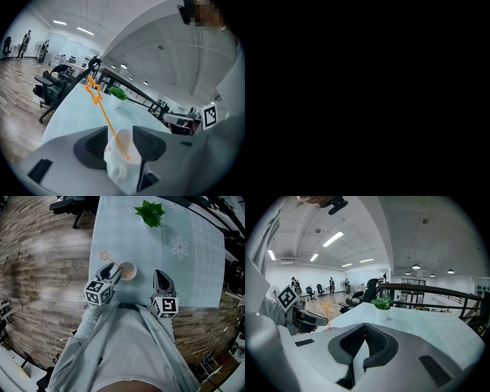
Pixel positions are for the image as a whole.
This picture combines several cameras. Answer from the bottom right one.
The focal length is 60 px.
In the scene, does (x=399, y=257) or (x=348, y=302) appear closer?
(x=348, y=302)

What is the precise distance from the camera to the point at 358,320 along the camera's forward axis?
0.387 meters

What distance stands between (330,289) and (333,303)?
275.0 centimetres

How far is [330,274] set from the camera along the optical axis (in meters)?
5.079

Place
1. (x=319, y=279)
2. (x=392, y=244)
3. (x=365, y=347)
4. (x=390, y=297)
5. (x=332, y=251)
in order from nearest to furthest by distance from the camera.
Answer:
(x=365, y=347)
(x=390, y=297)
(x=392, y=244)
(x=332, y=251)
(x=319, y=279)

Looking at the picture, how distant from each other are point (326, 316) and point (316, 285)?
417.9 centimetres

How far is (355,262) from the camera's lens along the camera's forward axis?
5.443m

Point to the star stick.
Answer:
[326,315]

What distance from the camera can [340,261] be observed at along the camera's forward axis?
524.6cm

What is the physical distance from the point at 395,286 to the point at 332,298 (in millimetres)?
4163

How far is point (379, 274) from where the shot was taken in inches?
197.91

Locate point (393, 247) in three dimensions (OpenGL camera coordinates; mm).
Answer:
(1613, 2804, -2680)

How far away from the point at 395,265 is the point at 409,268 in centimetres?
155.9

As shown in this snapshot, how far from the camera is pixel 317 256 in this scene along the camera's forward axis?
3.431 meters

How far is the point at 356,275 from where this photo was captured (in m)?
5.489

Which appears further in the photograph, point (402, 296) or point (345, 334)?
point (402, 296)

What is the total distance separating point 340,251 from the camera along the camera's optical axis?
11.906 feet

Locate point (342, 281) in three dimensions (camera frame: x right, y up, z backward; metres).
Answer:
(-2.495, 1.385, -5.760)
